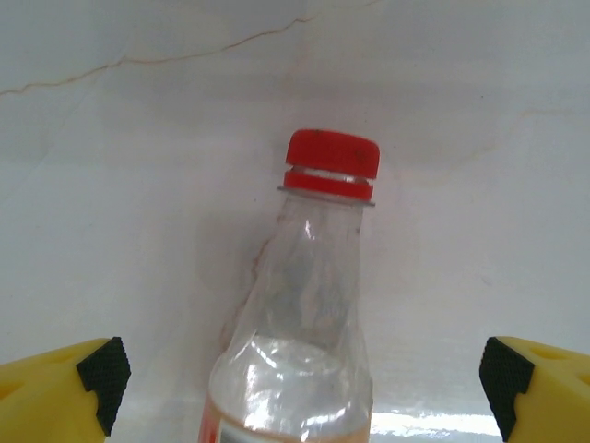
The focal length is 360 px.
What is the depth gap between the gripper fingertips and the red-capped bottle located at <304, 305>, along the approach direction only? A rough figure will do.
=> about 0.05 m
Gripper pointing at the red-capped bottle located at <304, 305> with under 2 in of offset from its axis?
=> yep
